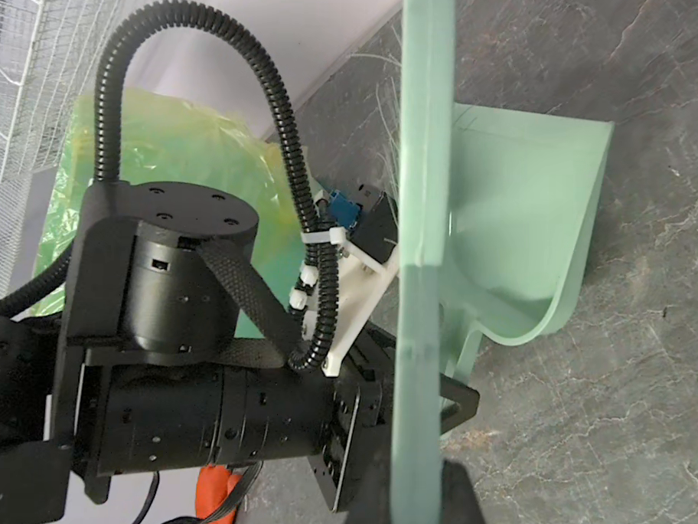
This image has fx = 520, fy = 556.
From the viewpoint of this shot, is the surface at (259, 286) under 4 in away? Answer yes or no.
No.
the depth at the surface at (516, 11) (inches)?
15 in.
Can you tell if the surface at (605, 399) is more than 5.4 in away from the camera? Answer yes or no.
Yes.
Need to know if the surface at (640, 517) is further from the camera than the surface at (492, 375). Answer yes or no.
No.
